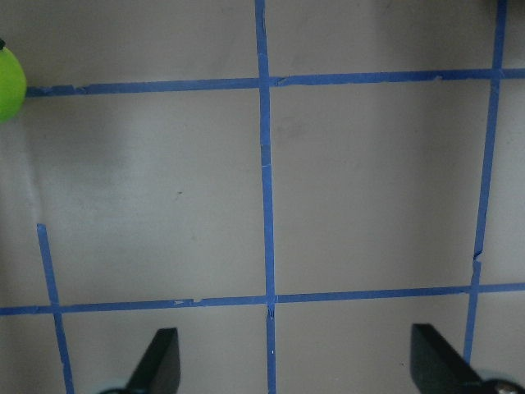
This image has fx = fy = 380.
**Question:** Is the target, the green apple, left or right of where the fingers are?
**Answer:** left

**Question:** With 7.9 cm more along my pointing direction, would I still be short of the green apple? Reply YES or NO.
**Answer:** YES

